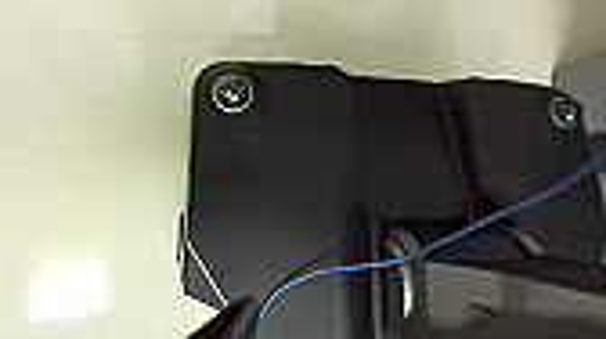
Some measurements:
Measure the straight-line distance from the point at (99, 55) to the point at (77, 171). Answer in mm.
247 mm.
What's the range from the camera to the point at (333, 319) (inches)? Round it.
15 in.
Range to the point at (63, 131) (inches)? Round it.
26 in.
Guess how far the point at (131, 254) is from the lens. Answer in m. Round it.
0.66 m.
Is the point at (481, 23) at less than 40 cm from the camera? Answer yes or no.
No.
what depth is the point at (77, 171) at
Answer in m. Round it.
0.66 m.
